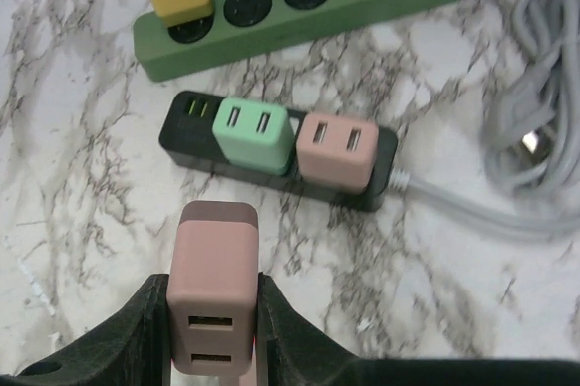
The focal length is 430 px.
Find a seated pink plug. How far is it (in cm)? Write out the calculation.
Location: (337, 151)
Endpoints: (296, 144), (374, 160)
Apparent size = √((374 - 296)² + (160 - 144)²) = 80 px
Physical size ≈ 4.1 cm
Depth = focal length · physical size / apparent size = 430 · 4.1 / 80 = 22.0 cm
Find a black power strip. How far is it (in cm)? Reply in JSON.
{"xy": [184, 143], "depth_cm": 30.2}
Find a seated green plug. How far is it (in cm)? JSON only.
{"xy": [254, 134], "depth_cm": 24.1}
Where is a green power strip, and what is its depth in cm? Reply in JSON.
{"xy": [302, 23], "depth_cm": 31.4}
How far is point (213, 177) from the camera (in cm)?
32.5
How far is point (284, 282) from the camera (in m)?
0.293
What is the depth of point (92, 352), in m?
0.081
